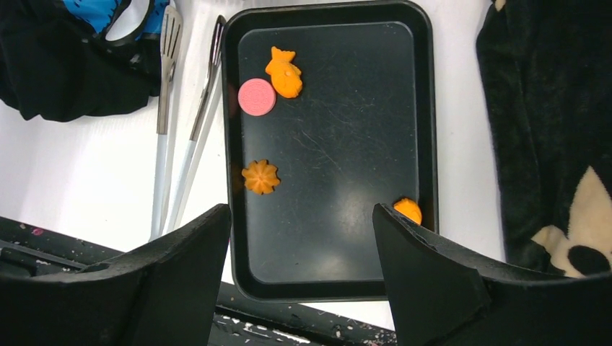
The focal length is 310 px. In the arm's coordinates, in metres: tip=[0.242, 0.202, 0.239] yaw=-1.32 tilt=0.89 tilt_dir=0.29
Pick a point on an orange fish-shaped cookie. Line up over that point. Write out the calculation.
Orange fish-shaped cookie: pixel (283, 71)
Spot straight below the gripper: (312, 187)
Gap right in the image ≈ -0.032 m
Gap up in the image ≈ 0.135 m
Image right, in the arm's axes = (cos(yaw), sin(yaw)) = (cos(-1.32), sin(-1.32)) = (0.248, -0.969)
Image up, in the arm's axes = (-sin(yaw), cos(yaw)) = (0.969, 0.248)
Move = gap right · image right + gap up · image up = -0.032 · (0.248, -0.969) + 0.135 · (0.969, 0.248) = (0.123, 0.064) m
Goal = tip + move = (0.242, 0.202) + (0.123, 0.064) = (0.365, 0.266) m
Distance to move = √(0.123² + 0.064²) = 0.139 m
Already lined up (within 0.02 m)? 0.139 ≥ 0.02, so no
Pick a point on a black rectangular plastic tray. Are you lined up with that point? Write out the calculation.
Black rectangular plastic tray: pixel (345, 137)
Spot straight below the gripper: (312, 187)
Gap right in the image ≈ 0.040 m
Gap up in the image ≈ 0.060 m
Image right, in the arm's axes = (cos(yaw), sin(yaw)) = (cos(-1.32), sin(-1.32)) = (0.248, -0.969)
Image up, in the arm's axes = (-sin(yaw), cos(yaw)) = (0.969, 0.248)
Move = gap right · image right + gap up · image up = 0.040 · (0.248, -0.969) + 0.060 · (0.969, 0.248) = (0.068, -0.024) m
Goal = tip + move = (0.242, 0.202) + (0.068, -0.024) = (0.310, 0.178) m
Distance to move = √(0.068² + (-0.024)²) = 0.072 m
Lined up (within 0.02 m)? 0.072 ≥ 0.02, so no
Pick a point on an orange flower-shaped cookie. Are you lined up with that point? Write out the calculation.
Orange flower-shaped cookie: pixel (262, 180)
Spot straight below the gripper: (312, 187)
Gap right in the image ≈ -0.060 m
Gap up in the image ≈ 0.009 m
Image right, in the arm's axes = (cos(yaw), sin(yaw)) = (cos(-1.32), sin(-1.32)) = (0.248, -0.969)
Image up, in the arm's axes = (-sin(yaw), cos(yaw)) = (0.969, 0.248)
Move = gap right · image right + gap up · image up = -0.060 · (0.248, -0.969) + 0.009 · (0.969, 0.248) = (-0.006, 0.060) m
Goal = tip + move = (0.242, 0.202) + (-0.006, 0.060) = (0.236, 0.262) m
Distance to move = √((-0.006)² + 0.060²) = 0.060 m
Lined up (within 0.02 m)? 0.060 ≥ 0.02, so no
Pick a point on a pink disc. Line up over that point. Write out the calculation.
Pink disc: pixel (255, 93)
Spot straight below the gripper: (312, 187)
Gap right in the image ≈ -0.067 m
Gap up in the image ≈ 0.113 m
Image right, in the arm's axes = (cos(yaw), sin(yaw)) = (cos(-1.32), sin(-1.32)) = (0.248, -0.969)
Image up, in the arm's axes = (-sin(yaw), cos(yaw)) = (0.969, 0.248)
Move = gap right · image right + gap up · image up = -0.067 · (0.248, -0.969) + 0.113 · (0.969, 0.248) = (0.093, 0.093) m
Goal = tip + move = (0.242, 0.202) + (0.093, 0.093) = (0.335, 0.295) m
Distance to move = √(0.093² + 0.093²) = 0.132 m
Already lined up (within 0.02 m)? 0.132 ≥ 0.02, so no
